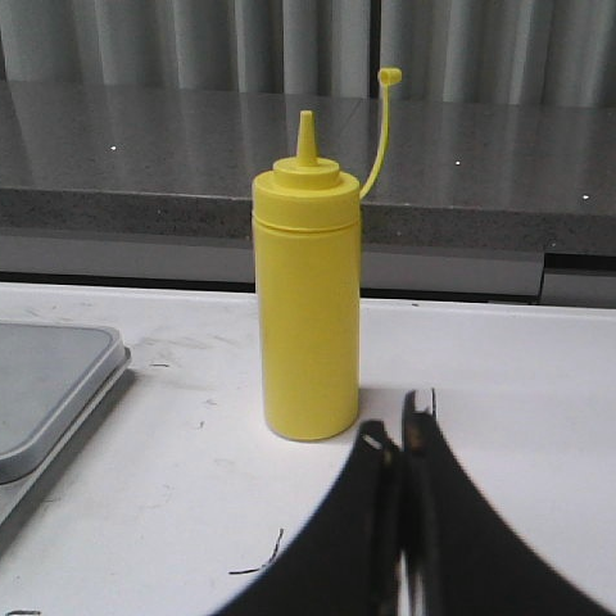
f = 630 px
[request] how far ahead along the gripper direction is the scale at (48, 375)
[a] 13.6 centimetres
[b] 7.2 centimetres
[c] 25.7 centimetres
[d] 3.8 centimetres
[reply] [c] 25.7 centimetres
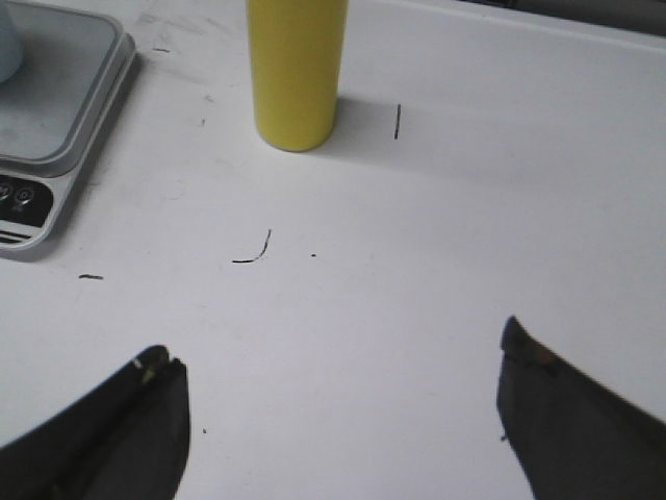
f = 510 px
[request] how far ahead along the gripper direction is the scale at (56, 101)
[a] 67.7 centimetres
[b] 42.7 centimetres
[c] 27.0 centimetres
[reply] [c] 27.0 centimetres
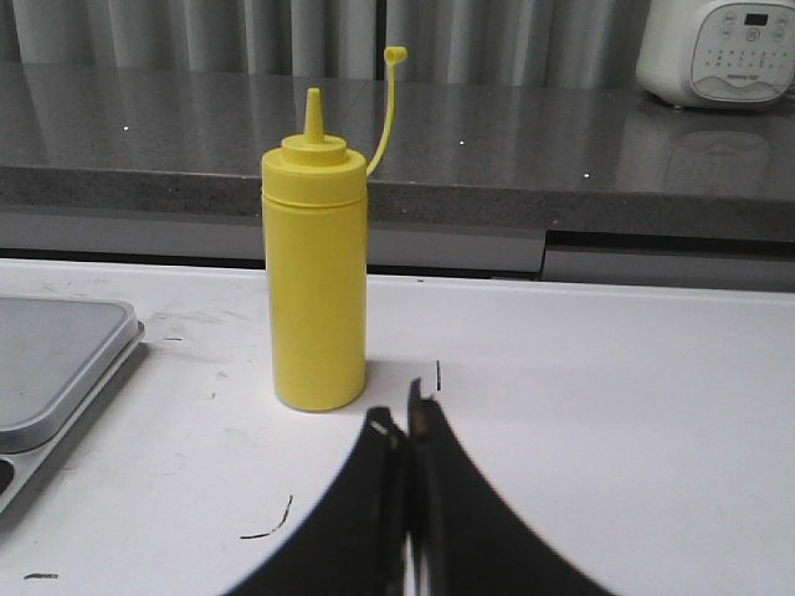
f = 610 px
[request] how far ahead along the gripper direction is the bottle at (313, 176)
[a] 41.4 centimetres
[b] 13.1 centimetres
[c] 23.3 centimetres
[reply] [c] 23.3 centimetres
